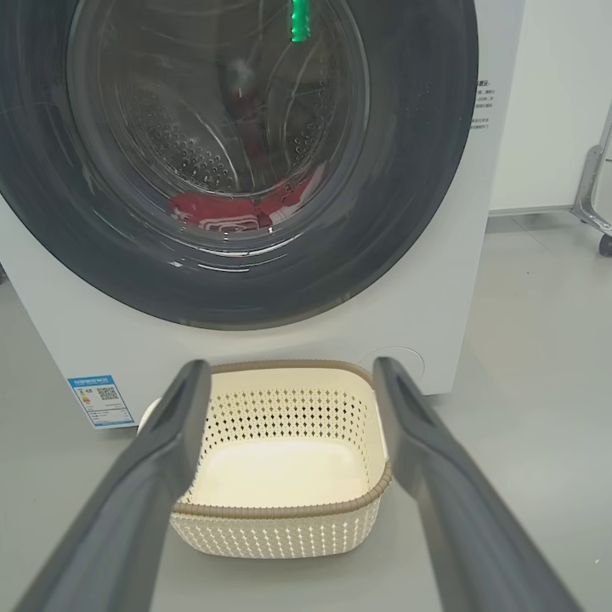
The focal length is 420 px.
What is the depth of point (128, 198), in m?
0.474
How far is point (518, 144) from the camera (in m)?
1.029
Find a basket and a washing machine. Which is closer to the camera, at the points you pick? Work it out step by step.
Basket: at (270, 490), depth ≈ 58.3 cm
Washing machine: at (221, 154), depth ≈ 50.6 cm
Compare the depths: 50.6 < 58.3
Answer: washing machine
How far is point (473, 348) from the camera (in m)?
0.807
